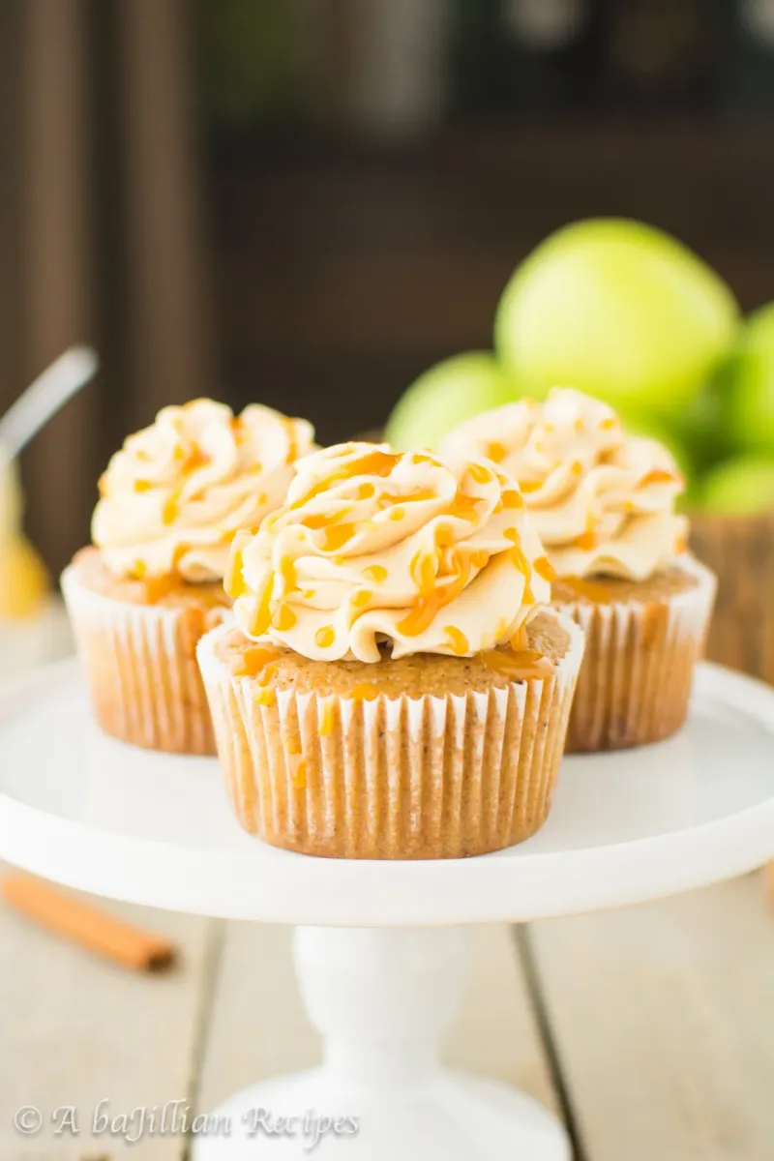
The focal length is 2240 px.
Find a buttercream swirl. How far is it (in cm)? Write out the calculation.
Pixel: (391, 558)
Endpoints: (228, 570), (542, 550)
Span in pixels = √((542 - 228)² + (570 - 550)²) = 315 px
Physical span ≈ 6.1 cm
Depth = focal length × physical span / span in pixels = 2240 × 6.1 / 315 = 43.4 cm
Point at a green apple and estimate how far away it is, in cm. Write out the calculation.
Pixel: (615, 315)
Endpoints: (499, 309), (736, 325)
Span in pixels = √((736 - 499)² + (325 - 309)²) = 238 px
Physical span ≈ 6.8 cm
Depth = focal length × physical span / span in pixels = 2240 × 6.8 / 238 = 64.0 cm
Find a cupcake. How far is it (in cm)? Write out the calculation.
Pixel: (390, 663)
Endpoints: (383, 854), (397, 454)
Span in pixels = √((397 - 383)² + (854 - 454)²) = 400 px
Physical span ≈ 7.9 cm
Depth = focal length × physical span / span in pixels = 2240 × 7.9 / 400 = 44.2 cm
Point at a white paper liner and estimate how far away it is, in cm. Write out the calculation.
Pixel: (392, 762)
Endpoints: (222, 762), (559, 759)
Span in pixels = √((559 - 222)² + (762 - 759)²) = 337 px
Physical span ≈ 6.7 cm
Depth = focal length × physical span / span in pixels = 2240 × 6.7 / 337 = 44.5 cm
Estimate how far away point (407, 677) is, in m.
0.44
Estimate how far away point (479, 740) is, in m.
0.44
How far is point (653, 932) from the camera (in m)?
0.58
